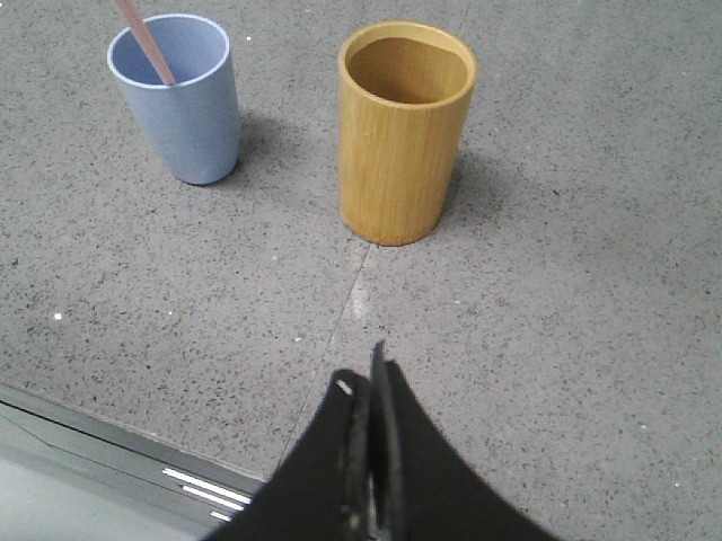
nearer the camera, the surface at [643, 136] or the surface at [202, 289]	surface at [202, 289]
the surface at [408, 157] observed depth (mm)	336
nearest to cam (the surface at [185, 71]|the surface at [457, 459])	surface at [457, 459]
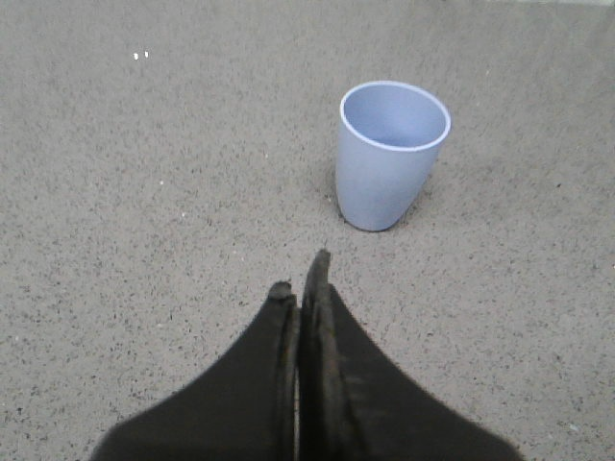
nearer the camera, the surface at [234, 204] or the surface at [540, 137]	surface at [234, 204]
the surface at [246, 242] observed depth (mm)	379
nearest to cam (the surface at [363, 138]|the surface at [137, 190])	surface at [363, 138]
